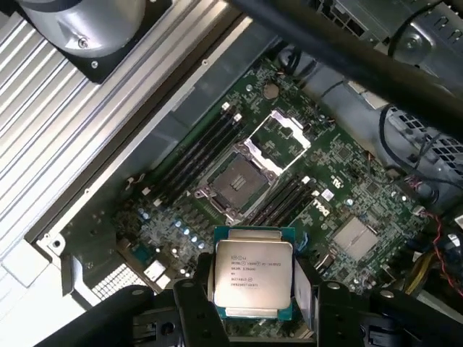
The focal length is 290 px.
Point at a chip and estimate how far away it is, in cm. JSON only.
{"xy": [241, 180], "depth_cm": 37.1}
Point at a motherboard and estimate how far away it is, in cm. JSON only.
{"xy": [269, 160], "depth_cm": 36.0}
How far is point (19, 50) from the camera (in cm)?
39.3
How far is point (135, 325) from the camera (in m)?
0.096
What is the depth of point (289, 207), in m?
0.369
